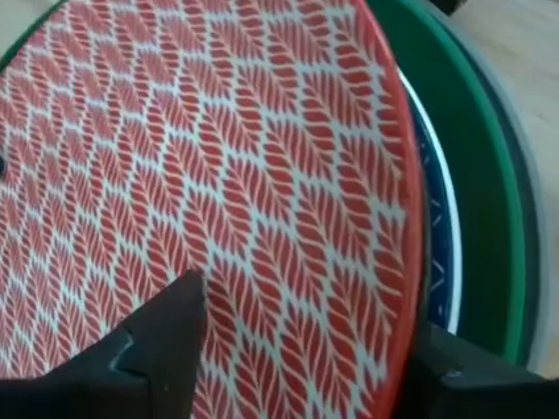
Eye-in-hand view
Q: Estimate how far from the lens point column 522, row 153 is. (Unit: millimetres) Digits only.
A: 124
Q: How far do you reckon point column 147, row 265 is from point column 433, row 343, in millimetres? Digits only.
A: 92
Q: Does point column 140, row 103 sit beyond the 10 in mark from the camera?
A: nope
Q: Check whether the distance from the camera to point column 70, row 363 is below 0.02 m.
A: nope
